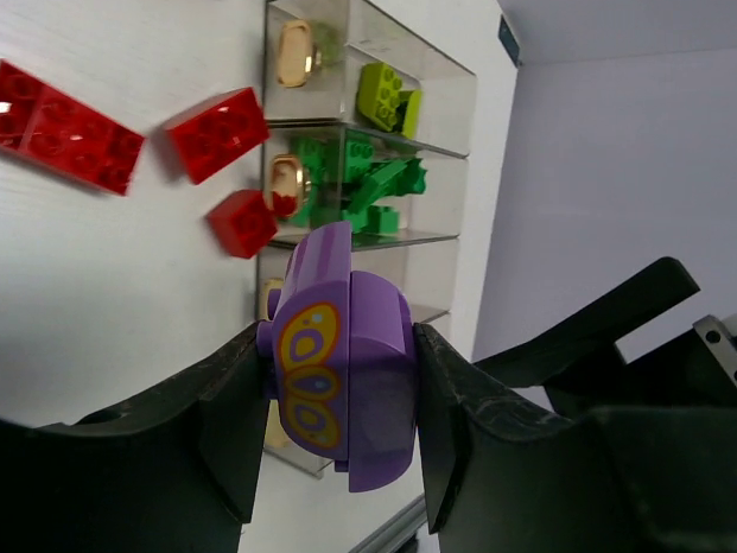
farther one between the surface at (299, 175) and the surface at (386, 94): The surface at (386, 94)
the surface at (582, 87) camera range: 75.9 centimeters
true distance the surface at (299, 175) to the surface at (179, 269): 9.2 centimeters
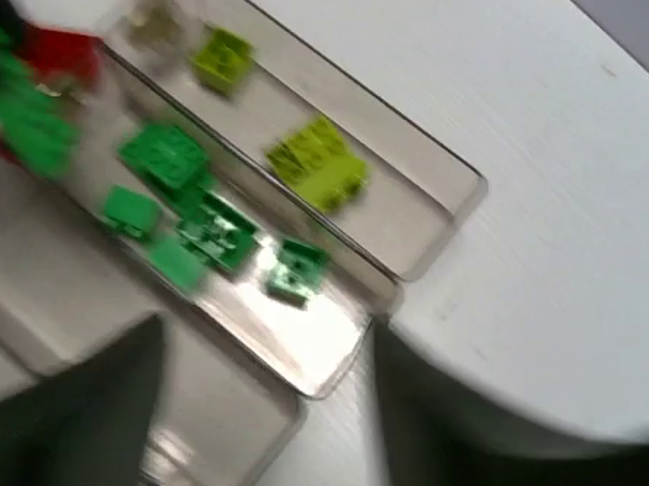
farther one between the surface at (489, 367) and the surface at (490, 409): The surface at (489, 367)
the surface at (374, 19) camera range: 41.4 centimeters
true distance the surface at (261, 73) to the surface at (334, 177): 10.4 centimeters
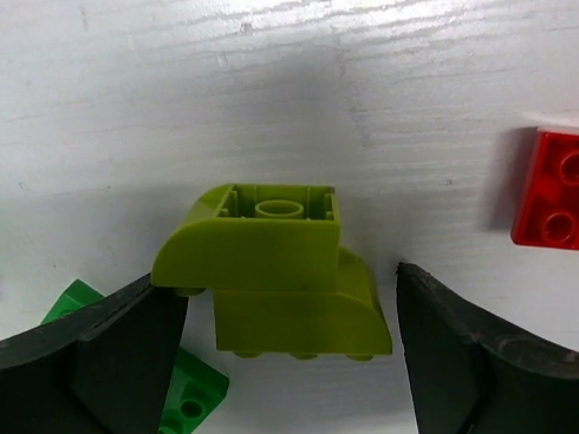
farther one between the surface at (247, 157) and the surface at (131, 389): The surface at (247, 157)
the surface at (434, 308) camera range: 10.2 centimeters
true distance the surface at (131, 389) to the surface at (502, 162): 11.7 centimeters
